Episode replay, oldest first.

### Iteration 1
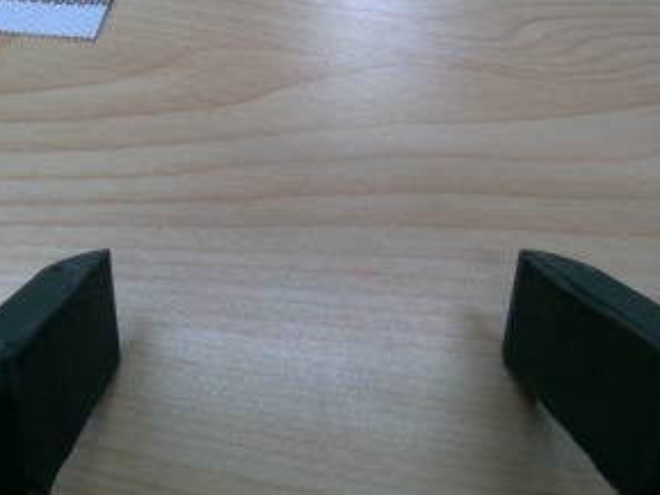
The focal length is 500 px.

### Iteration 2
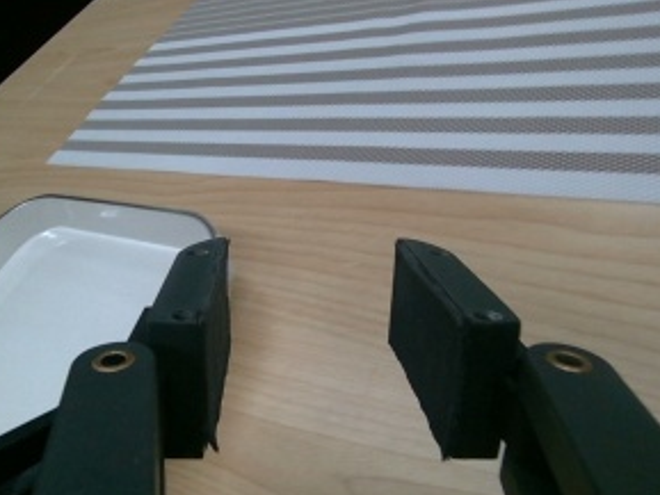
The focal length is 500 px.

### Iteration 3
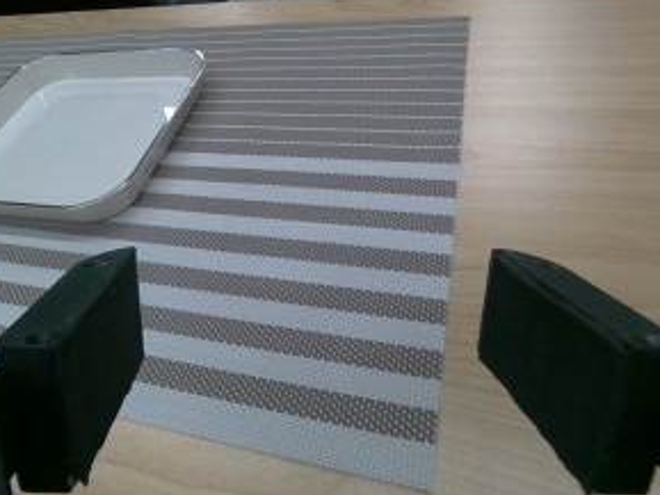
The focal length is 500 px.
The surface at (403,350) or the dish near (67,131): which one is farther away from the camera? the dish near (67,131)
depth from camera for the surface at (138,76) around 334 millimeters
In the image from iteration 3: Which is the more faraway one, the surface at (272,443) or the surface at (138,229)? the surface at (138,229)
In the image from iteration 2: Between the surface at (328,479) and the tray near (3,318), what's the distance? around 185 millimeters
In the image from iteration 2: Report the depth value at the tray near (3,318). around 233 millimeters
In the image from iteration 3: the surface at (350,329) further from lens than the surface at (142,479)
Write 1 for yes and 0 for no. 1
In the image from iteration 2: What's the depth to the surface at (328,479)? around 156 millimeters
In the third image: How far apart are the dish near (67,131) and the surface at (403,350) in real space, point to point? around 257 millimeters
